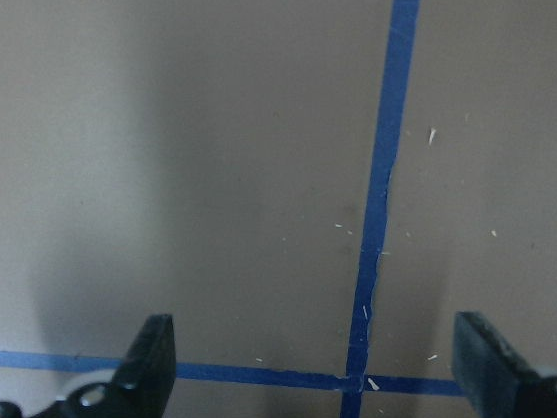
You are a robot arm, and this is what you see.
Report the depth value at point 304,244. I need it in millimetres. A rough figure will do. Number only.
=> 208
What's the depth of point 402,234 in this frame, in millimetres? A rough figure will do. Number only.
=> 204
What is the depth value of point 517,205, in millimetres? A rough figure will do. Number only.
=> 196
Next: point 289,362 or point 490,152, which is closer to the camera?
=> point 490,152
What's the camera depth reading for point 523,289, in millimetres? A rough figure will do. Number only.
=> 210
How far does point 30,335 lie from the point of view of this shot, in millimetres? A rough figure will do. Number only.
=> 234
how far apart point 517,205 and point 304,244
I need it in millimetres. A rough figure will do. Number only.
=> 92
